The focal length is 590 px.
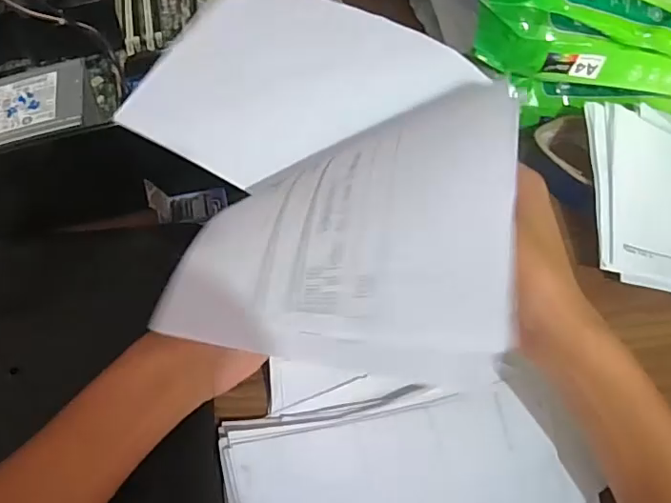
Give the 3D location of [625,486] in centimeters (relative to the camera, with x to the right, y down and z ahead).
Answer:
(18.7, 14.3, 31.6)

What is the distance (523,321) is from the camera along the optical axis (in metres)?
0.317

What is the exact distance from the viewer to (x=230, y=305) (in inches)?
9.92

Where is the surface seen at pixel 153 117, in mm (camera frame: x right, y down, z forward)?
(-114, -87, 355)

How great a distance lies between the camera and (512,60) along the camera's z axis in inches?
18.00

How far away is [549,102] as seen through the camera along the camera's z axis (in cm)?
49.5

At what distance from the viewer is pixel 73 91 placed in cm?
37.6

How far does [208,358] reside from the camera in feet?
1.006

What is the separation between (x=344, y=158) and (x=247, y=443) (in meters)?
0.183

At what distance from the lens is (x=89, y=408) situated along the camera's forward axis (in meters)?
0.275

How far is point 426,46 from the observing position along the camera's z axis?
35.7cm

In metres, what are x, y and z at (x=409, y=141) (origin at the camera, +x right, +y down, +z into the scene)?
(0.037, -0.054, 0.286)

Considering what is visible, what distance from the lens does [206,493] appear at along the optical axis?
334 millimetres
